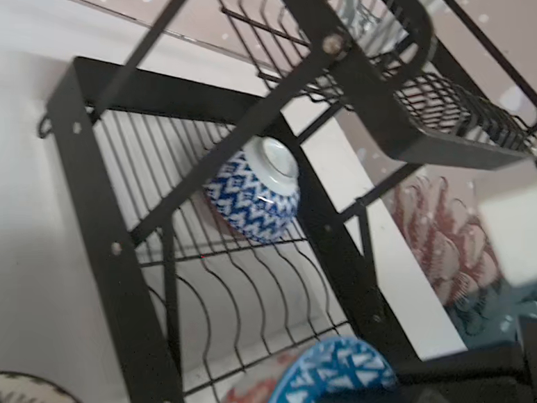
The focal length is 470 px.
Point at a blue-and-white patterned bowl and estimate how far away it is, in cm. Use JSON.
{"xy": [253, 186], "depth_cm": 44.3}
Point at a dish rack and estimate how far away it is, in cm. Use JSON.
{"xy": [314, 50], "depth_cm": 21.9}
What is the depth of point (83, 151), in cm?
34.4
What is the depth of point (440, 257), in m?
0.775
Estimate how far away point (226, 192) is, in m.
0.447
